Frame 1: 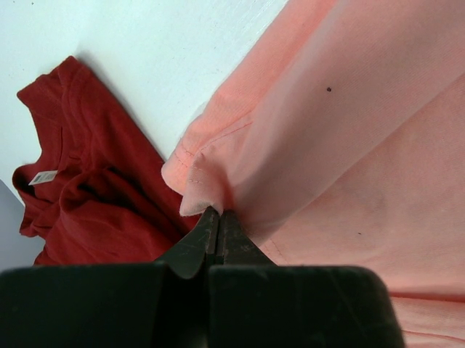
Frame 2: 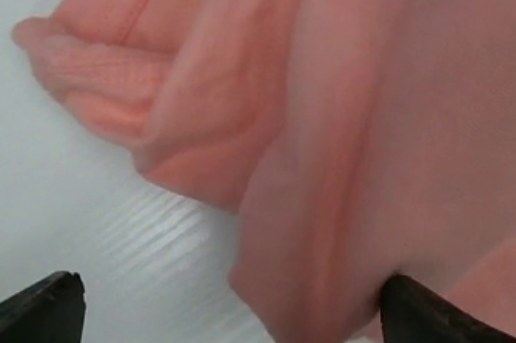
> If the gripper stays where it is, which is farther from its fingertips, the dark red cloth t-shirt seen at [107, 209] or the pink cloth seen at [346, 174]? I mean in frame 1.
The dark red cloth t-shirt.
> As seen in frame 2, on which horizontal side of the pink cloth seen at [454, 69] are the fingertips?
Left.
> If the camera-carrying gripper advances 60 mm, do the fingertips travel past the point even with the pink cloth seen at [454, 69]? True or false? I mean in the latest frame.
True.
